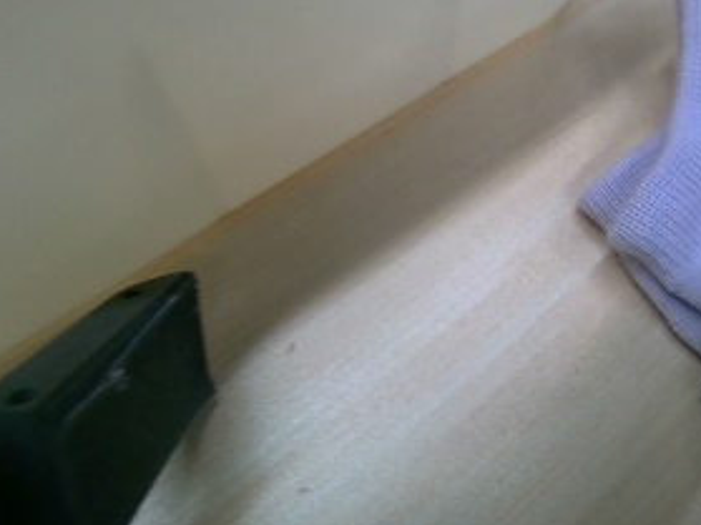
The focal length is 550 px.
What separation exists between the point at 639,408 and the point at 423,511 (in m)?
0.04

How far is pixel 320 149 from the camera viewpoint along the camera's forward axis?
0.11m

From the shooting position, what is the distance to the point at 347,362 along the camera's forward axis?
100 millimetres

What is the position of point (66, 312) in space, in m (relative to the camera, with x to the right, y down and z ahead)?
(-0.046, 0.008, 0.094)

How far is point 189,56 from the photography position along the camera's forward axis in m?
0.08

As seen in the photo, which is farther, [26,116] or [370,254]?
[370,254]

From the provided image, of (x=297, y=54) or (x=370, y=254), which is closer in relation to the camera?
(x=297, y=54)

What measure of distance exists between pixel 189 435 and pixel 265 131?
0.05 metres

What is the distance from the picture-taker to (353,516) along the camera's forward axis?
0.290 feet

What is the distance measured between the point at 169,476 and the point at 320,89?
71 mm

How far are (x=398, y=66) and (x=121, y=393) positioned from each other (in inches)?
3.01

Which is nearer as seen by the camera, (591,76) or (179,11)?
(179,11)

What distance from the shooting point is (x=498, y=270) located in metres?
0.11

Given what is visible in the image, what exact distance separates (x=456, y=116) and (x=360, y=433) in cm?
7.3

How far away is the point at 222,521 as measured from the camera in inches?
3.55

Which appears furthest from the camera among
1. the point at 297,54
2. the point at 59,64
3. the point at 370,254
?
the point at 370,254

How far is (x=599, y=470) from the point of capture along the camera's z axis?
87mm

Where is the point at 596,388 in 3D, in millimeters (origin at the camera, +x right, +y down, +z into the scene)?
(44, 22, 93)

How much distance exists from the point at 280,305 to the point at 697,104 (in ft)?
0.29

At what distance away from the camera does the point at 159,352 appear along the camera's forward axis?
0.256ft

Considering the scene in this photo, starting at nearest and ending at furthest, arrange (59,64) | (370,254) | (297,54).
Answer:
(59,64) < (297,54) < (370,254)

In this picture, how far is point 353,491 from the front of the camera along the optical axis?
3.54 inches

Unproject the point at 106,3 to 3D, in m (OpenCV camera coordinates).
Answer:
(-0.028, -0.030, 0.065)
